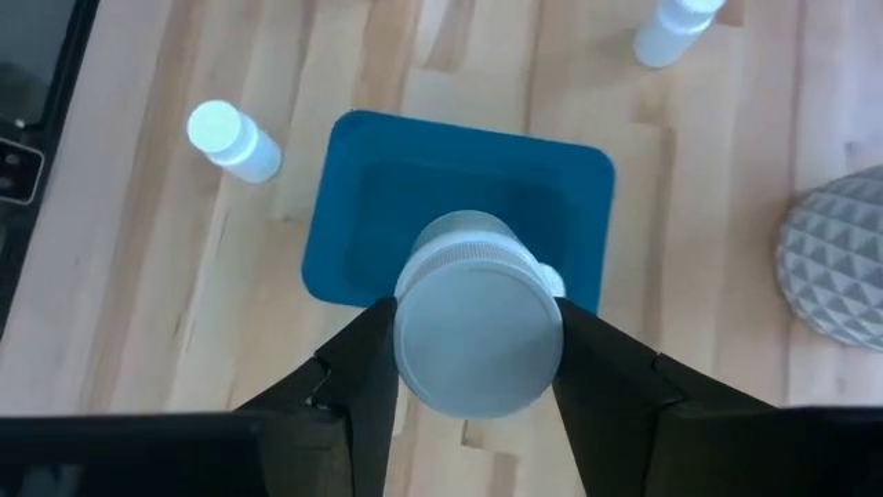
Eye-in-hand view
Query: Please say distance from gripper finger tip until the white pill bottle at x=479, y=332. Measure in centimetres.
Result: 1.5 centimetres
